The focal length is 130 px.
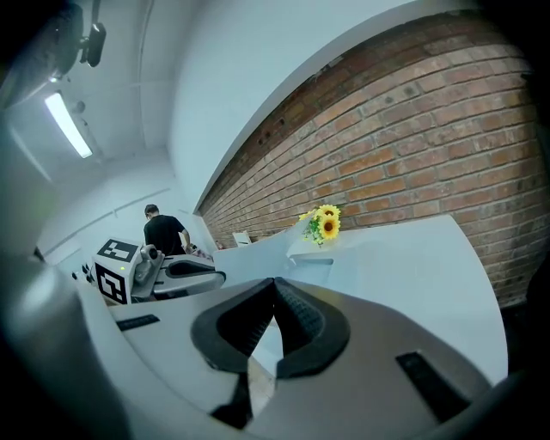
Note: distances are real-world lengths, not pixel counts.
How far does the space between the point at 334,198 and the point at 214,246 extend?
2760 mm

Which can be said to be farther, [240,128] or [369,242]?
[240,128]

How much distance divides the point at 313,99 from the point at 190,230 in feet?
9.554

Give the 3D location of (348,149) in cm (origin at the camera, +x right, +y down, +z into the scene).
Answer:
(29.0, -26.6, 44.5)

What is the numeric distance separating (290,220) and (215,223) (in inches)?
63.35

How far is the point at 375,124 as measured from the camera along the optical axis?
335 mm

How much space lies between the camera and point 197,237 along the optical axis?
2.501 meters

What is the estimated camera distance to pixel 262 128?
667mm

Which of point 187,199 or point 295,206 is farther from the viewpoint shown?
point 187,199

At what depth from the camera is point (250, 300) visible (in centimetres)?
7.0

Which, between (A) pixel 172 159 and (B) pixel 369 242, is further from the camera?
(A) pixel 172 159

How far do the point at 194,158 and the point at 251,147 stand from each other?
82.2cm

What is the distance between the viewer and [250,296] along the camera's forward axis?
0.232ft

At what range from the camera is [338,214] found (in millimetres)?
486

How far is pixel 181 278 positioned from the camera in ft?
0.481

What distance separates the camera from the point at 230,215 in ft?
4.679

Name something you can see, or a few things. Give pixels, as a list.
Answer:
- person (163, 232)

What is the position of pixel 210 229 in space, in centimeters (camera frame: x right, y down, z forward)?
(-132.0, 26.5, 244.5)
